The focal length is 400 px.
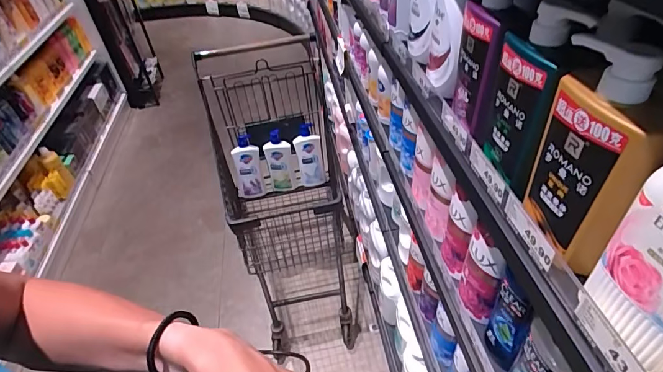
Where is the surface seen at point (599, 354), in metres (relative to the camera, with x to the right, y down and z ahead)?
(0.234, 0.147, 0.351)

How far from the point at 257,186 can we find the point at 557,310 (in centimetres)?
129.1

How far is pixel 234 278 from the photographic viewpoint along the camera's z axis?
1941mm

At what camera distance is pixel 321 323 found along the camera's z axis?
1.591 metres

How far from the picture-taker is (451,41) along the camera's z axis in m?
0.606

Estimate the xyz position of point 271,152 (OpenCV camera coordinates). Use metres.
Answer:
(-0.225, -0.127, 1.512)

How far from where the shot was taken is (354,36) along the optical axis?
131.0 cm

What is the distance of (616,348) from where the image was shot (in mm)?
327

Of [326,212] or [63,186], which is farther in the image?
[63,186]

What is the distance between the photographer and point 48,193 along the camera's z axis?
2.031 m

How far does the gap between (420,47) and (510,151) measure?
357 mm

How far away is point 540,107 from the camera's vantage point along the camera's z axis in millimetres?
403

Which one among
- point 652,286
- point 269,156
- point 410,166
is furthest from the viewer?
point 269,156

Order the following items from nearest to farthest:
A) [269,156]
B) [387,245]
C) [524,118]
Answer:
[524,118], [387,245], [269,156]

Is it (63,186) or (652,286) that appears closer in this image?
(652,286)

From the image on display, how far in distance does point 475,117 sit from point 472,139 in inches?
1.31

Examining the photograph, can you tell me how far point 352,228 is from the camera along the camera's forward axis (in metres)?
1.962

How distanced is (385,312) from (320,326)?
1.006 feet

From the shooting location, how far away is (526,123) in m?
0.429

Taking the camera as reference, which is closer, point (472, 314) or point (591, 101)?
point (591, 101)

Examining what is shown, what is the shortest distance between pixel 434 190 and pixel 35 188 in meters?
2.152

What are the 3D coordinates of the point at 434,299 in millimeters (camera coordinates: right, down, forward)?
(253, 277, 984)

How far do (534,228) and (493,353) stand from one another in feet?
1.025
